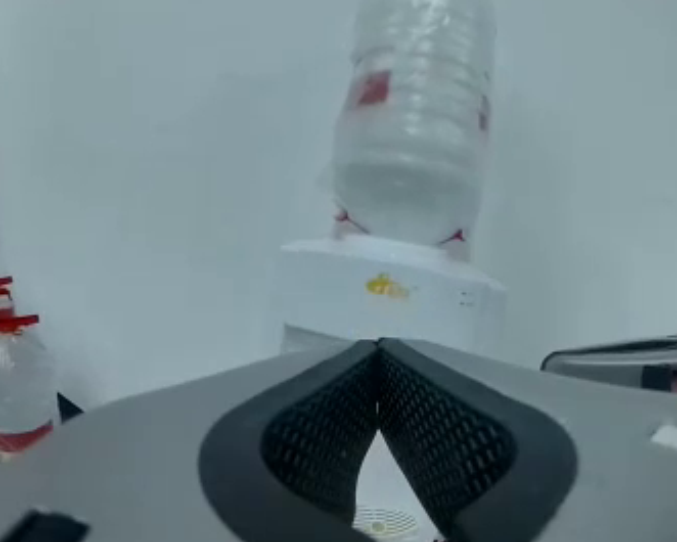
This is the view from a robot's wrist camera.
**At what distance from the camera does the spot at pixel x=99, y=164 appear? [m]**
0.79 m

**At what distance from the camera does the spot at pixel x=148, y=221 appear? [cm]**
77 cm

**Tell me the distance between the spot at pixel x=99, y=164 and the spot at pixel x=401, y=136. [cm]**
92 cm

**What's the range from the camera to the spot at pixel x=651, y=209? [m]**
0.54 m

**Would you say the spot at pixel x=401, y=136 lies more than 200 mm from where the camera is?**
yes

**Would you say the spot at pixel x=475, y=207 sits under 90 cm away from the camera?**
yes

